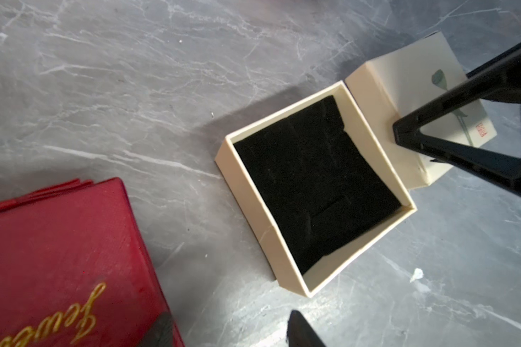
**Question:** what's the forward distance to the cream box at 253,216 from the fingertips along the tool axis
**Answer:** Approx. 5.1 centimeters

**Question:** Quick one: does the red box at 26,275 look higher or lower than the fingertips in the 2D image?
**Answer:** Higher

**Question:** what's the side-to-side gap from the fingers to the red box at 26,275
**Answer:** 7.5 centimeters to the left

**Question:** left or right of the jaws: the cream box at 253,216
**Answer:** Right

